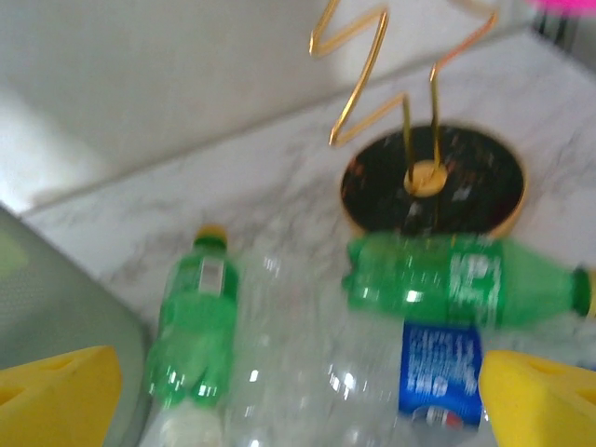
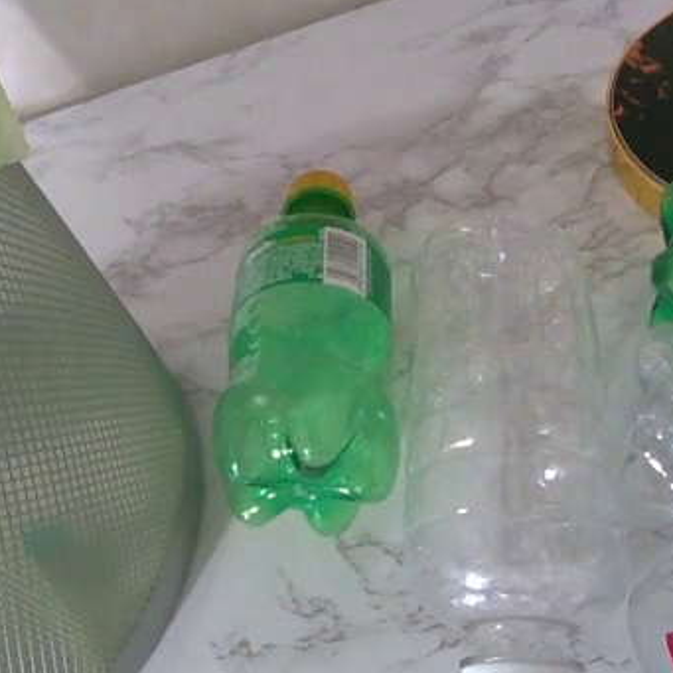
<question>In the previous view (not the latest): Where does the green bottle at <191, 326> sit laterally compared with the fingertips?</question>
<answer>3.1 inches left</answer>
